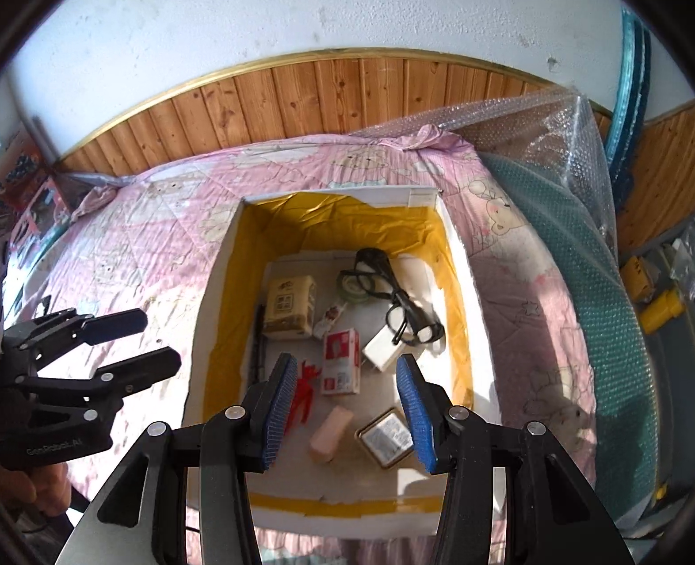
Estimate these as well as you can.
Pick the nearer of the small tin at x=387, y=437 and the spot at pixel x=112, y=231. The small tin at x=387, y=437
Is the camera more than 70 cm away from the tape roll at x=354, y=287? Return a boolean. False
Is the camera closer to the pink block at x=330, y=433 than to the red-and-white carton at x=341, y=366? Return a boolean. True
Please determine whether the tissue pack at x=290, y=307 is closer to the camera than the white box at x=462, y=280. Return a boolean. False
